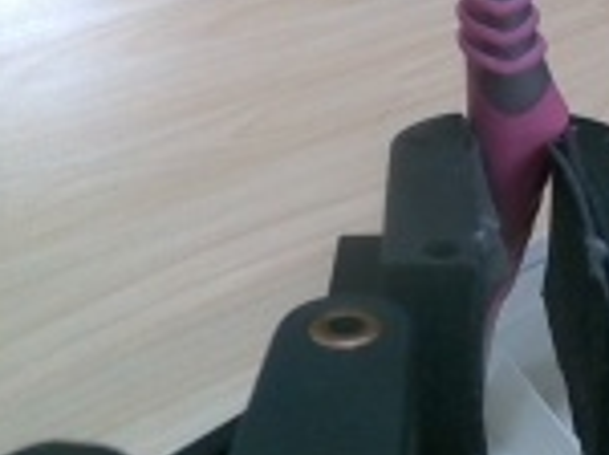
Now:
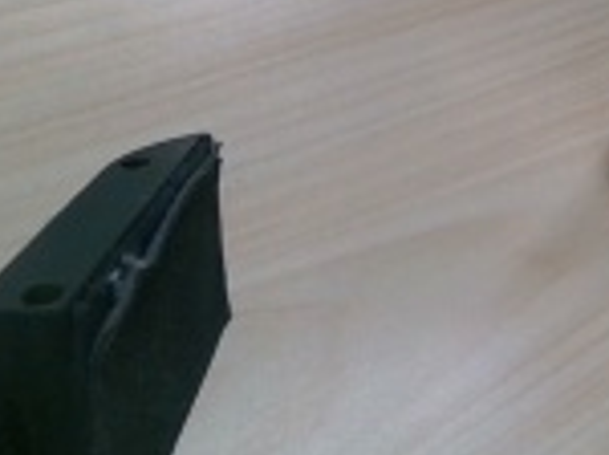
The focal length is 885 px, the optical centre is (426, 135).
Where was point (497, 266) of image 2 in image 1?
out of view
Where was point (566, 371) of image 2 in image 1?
out of view
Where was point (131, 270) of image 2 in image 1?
on the gripper
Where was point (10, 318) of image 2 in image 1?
on the gripper
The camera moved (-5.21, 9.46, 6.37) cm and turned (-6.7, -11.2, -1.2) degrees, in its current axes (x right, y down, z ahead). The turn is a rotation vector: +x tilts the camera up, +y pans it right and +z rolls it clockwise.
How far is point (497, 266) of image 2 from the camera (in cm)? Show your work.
Match in image 1: out of view, so can't triangulate
Depth by eye ≈ 20.7 cm
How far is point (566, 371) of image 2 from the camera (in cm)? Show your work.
Match in image 1: out of view, so can't triangulate
Depth by eye ≈ 19.5 cm
